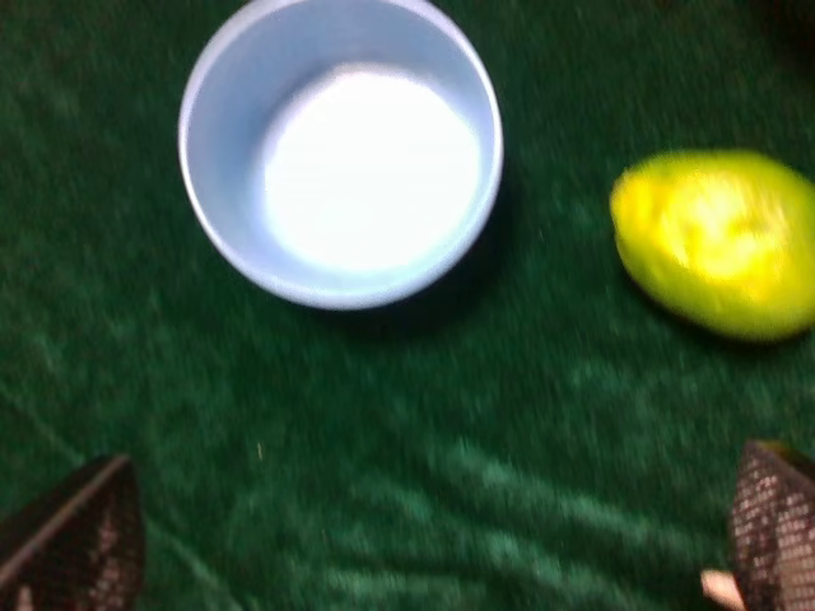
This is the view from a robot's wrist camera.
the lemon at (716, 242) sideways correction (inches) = right: 4.0
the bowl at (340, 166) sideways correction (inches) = left: 1.2
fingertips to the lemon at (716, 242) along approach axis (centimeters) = 15.2
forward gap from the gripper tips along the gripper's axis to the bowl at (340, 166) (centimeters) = 21.9
